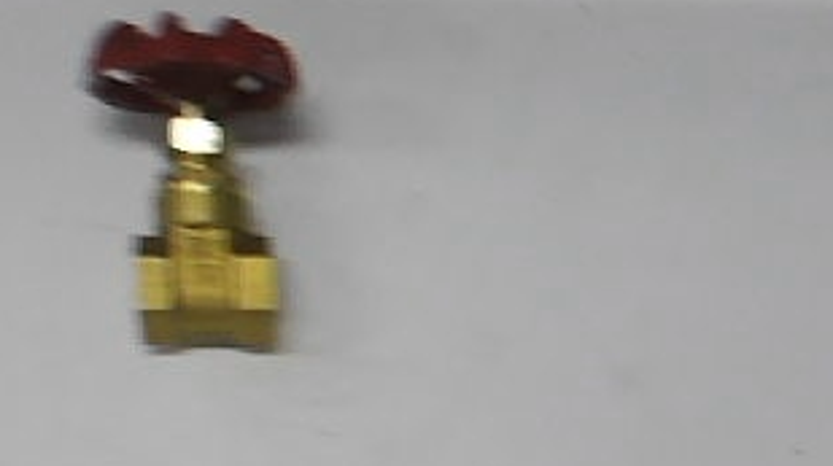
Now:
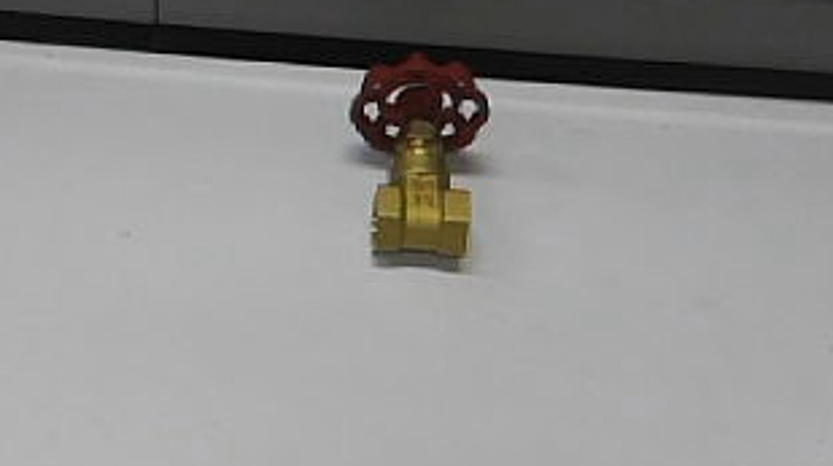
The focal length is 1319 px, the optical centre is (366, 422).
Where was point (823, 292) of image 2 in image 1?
[790, 333]
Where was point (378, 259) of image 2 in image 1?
[150, 348]
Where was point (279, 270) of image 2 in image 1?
[0, 375]
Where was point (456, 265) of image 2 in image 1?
[267, 345]
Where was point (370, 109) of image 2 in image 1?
[120, 74]
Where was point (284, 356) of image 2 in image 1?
out of view
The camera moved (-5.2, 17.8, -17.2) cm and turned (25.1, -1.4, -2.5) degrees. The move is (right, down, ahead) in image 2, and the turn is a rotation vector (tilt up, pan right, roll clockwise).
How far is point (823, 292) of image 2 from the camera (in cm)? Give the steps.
Same point in image 1: (790, 333)
Lens distortion: small
Without the rotation = (790, 333) rotated by (-25.1, 1.4, 2.5) degrees = (850, 958)
Parallax in y = 958 - 292 = 666 px
Pixels from centre = 958 - 422 = 536 px
Depth = (focal length × move down - pixels from centre × move ahead) / parallax = (1319 × 17.8 - 536 × (-17.2)) / 666 = (23478.2 - (-9219.2)) / 666 = 32697.4 / 666 = 49.1 cm
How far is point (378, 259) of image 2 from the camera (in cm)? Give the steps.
Same point in image 1: (150, 348)
Lens distortion: small
Without the rotation = (150, 348) rotated by (-25.1, 1.4, 2.5) degrees = (159, 941)
Parallax in y = 941 - 259 = 682 px
Pixels from centre = 941 - 422 = 519 px
Depth = (focal length × move down - pixels from centre × move ahead) / parallax = (1319 × 17.8 - 519 × (-17.2)) / 682 = (23478.2 - (-8926.8)) / 682 = 32405 / 682 = 47.5 cm
